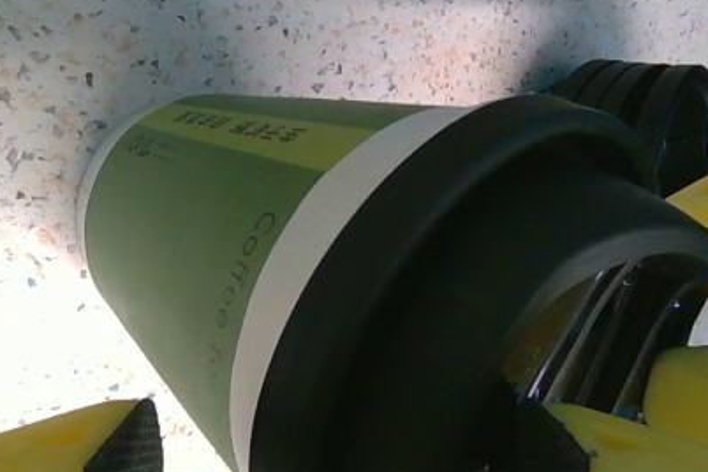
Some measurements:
Move the jaws to point at the takeout coffee at (203,238): how far each way?
Left 0.9 inches, up 0.6 inches
Teleop check — nudging the hand 2.5 inches forward, would it still be short of the takeout coffee at (203,238)?
No
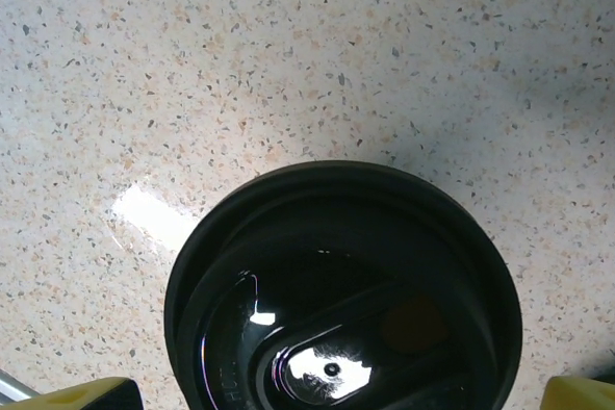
Move the jaws to point at the lid at (342,325): how far each way?
Right 0.0 inches, up 0.8 inches
